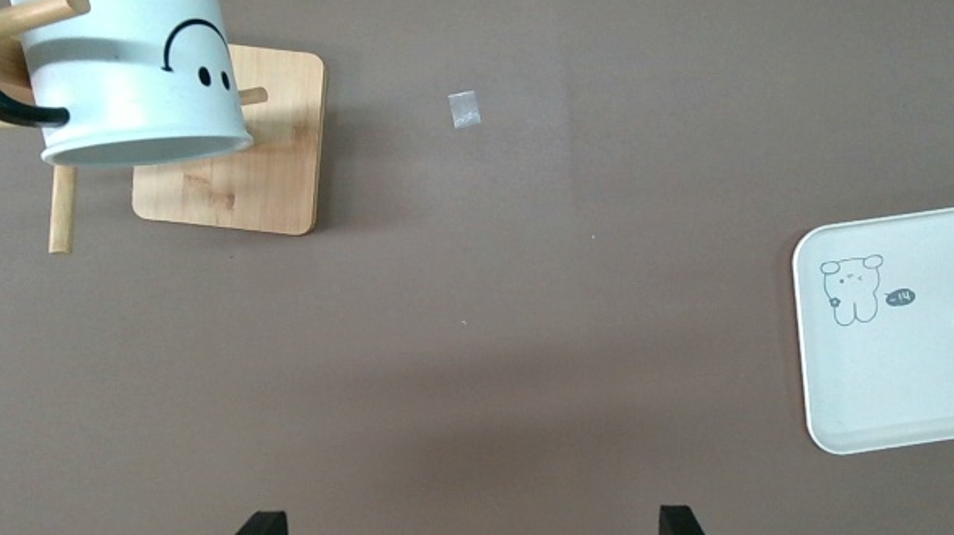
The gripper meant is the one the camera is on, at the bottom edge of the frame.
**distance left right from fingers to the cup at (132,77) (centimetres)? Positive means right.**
-16.0

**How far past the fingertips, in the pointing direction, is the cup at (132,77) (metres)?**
0.124

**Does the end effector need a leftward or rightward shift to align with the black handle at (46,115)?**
left

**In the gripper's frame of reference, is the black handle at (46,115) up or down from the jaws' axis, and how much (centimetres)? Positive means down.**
-12.5

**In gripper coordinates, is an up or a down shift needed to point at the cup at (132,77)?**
up

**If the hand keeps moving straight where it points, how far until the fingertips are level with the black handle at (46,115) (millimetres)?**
109

